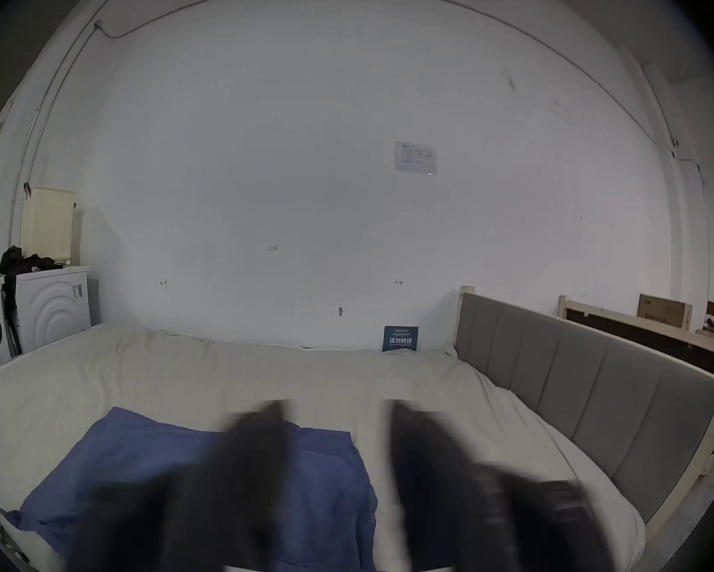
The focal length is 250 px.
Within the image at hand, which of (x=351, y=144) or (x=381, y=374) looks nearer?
(x=381, y=374)

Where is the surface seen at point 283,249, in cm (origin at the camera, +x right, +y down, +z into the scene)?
(-34.1, -17.3, 113.0)

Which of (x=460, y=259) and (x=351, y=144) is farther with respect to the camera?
(x=460, y=259)

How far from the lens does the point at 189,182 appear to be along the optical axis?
1047mm

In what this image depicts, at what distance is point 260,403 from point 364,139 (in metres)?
1.20

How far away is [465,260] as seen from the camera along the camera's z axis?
1215 millimetres

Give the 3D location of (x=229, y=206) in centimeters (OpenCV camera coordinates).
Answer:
(-62.0, -39.7, 108.4)

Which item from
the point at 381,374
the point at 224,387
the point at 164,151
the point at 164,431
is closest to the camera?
the point at 164,431

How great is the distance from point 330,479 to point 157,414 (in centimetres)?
46.3

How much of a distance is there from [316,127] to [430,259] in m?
0.87

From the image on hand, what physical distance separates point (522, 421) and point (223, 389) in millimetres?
858

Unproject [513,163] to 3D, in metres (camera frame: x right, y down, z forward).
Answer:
(0.932, -0.722, 1.188)

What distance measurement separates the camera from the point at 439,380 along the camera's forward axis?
2.718 ft

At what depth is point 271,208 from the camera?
1.11 meters

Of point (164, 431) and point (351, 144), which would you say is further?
point (351, 144)

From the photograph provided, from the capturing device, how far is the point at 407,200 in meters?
1.16

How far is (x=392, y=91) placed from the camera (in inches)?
42.91

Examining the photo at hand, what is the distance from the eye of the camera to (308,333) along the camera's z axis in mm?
1175

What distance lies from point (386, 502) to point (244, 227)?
1.18 meters

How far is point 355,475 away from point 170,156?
1.62 metres

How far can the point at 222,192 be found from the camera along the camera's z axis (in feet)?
3.52

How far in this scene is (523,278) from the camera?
125.6 cm

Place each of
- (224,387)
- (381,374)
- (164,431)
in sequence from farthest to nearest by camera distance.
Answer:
(381,374) > (224,387) > (164,431)
